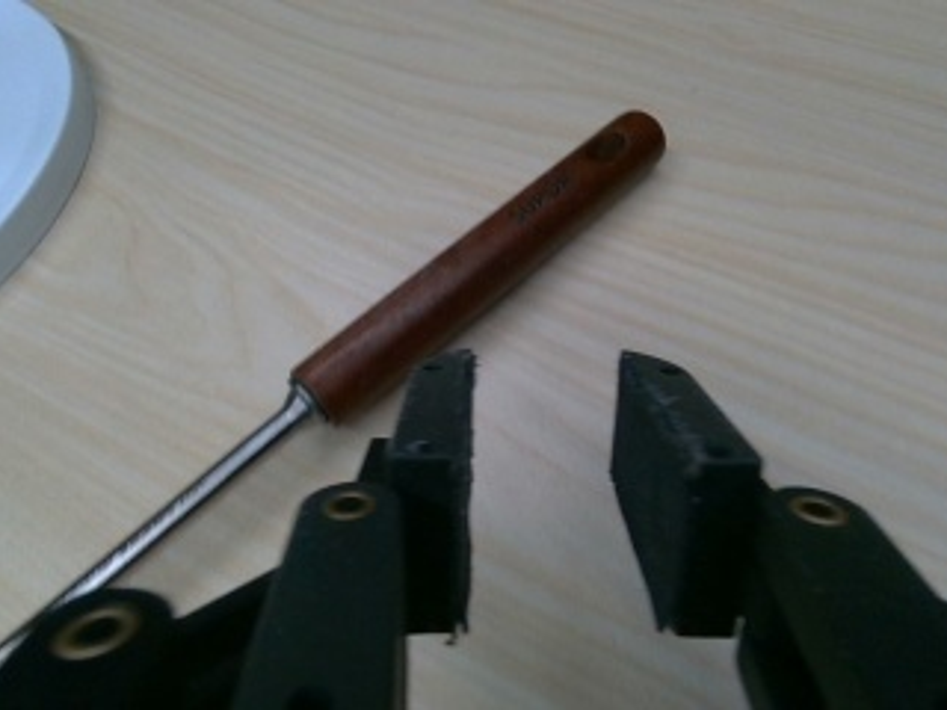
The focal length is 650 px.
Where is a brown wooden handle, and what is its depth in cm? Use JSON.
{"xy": [409, 323], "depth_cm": 15.6}
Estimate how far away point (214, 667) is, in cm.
6.3
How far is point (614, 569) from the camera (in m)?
0.137
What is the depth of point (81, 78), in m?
0.224
